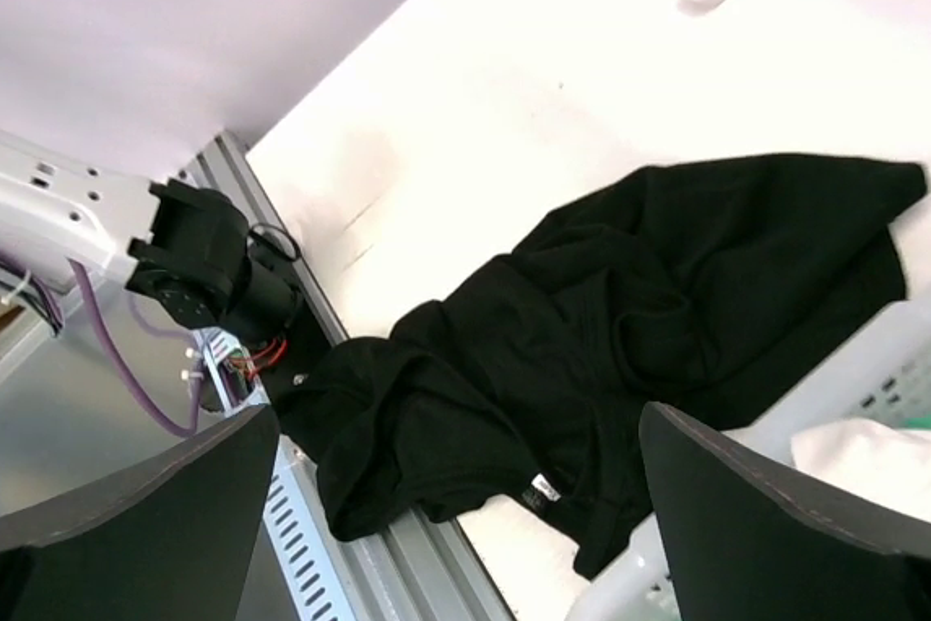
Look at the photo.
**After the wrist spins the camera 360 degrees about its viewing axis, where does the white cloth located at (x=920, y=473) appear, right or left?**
Right.

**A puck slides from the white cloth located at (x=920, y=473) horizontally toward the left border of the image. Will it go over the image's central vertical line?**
Yes.

